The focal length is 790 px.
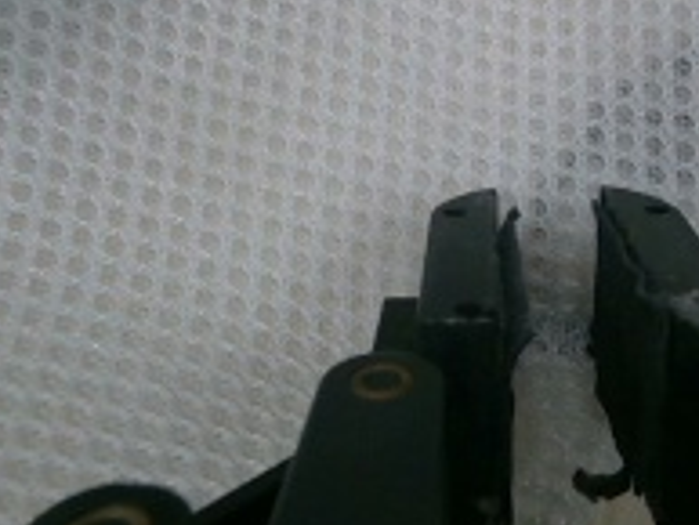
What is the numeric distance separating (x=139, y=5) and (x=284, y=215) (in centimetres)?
3.3

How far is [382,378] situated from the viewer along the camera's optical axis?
7.1 centimetres

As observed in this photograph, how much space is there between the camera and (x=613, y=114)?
97 millimetres

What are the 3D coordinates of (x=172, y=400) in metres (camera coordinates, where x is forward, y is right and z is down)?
(0.100, -0.020, 0.016)

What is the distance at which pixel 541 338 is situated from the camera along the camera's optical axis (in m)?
0.10

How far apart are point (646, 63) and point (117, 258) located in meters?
0.07

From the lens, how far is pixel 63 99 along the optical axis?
10.3 cm

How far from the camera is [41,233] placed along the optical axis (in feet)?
0.34

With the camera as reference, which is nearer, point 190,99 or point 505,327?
point 505,327

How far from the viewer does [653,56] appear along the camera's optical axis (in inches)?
3.81

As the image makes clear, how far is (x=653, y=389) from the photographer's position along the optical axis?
0.237ft

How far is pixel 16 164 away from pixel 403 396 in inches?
2.44

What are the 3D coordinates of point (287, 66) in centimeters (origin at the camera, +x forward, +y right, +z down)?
(10.5, -0.8, -2.6)

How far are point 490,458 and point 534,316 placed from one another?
2.6 cm

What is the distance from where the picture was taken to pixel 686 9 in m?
0.10

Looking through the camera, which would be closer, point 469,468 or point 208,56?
point 469,468

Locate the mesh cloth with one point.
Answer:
(262, 38)
